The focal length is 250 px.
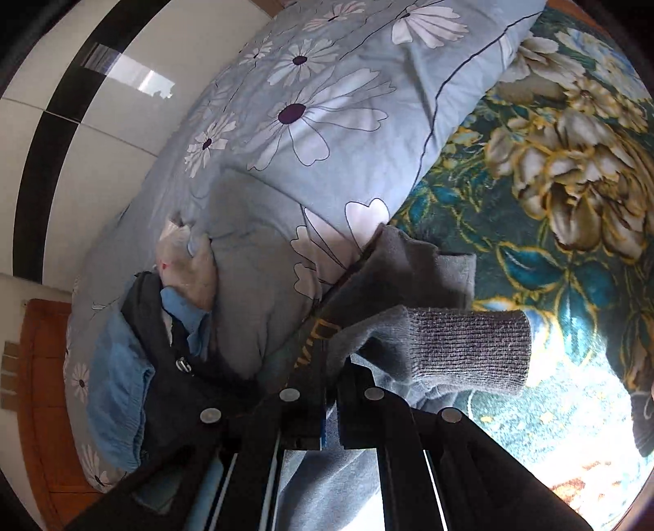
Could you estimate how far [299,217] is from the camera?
23.6 centimetres

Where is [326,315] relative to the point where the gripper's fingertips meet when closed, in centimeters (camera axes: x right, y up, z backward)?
(0.0, 0.4, -8.6)

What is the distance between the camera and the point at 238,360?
0.862 ft

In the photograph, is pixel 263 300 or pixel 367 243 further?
pixel 263 300

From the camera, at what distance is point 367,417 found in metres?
0.071

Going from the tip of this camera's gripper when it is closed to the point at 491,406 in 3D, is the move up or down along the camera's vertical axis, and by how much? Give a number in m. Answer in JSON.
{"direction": "down", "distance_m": 0.065}

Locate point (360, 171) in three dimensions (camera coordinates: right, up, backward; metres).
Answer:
(0.031, 0.094, -0.204)

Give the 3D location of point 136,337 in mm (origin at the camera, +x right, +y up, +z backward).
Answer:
(-248, -78, -253)

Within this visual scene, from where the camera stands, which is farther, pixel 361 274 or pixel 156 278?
pixel 156 278

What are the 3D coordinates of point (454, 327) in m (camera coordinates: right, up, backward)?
(0.060, -0.023, -0.104)

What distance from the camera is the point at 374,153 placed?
0.197m

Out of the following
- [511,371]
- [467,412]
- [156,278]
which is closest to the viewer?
[511,371]

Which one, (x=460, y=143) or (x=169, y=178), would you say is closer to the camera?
(x=460, y=143)

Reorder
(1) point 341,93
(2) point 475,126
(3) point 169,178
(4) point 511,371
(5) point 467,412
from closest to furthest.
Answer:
(4) point 511,371 < (5) point 467,412 < (2) point 475,126 < (1) point 341,93 < (3) point 169,178

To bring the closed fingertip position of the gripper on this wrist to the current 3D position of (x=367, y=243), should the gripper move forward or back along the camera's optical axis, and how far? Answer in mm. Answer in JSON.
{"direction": "forward", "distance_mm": 90}

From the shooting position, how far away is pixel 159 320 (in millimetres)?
252

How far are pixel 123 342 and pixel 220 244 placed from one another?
7.51 inches

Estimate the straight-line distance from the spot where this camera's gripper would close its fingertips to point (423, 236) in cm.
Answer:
13.6

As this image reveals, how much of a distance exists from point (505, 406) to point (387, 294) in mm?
138

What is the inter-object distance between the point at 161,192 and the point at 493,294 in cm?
84.6

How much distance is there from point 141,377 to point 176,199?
0.462 metres

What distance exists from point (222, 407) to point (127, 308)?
0.233 m

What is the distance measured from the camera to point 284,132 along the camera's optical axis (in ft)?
0.814

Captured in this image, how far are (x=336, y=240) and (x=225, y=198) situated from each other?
0.191 metres

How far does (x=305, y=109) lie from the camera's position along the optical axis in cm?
24.3

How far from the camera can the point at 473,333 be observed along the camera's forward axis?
9.9cm

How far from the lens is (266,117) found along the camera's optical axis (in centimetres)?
34.1
